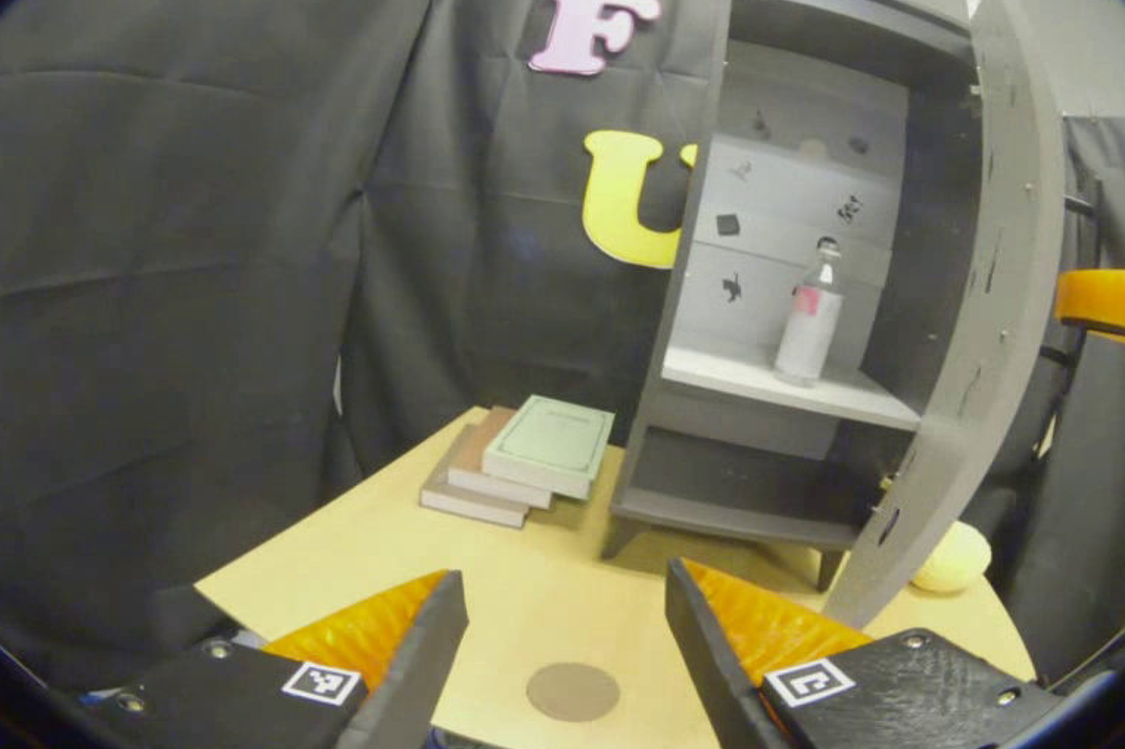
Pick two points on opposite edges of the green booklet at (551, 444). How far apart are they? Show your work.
True size ≈ 17.0 cm
Edges: (503, 431), (602, 458)
Size in pixels = sqrt((602 - 503)^2 + (458 - 431)^2) = 103 px
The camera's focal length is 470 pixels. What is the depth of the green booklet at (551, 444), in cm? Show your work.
Distance from the camera = focal length * true size / size in pixels = 470 * 17.0 / 103 = 77.6 cm
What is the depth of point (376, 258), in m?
1.042
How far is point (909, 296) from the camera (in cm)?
56.7
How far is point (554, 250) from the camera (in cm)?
98.8
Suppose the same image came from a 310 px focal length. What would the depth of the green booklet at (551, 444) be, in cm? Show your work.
Distance from the camera = focal length * true size / size in pixels = 310 * 17.0 / 103 = 51.2 cm
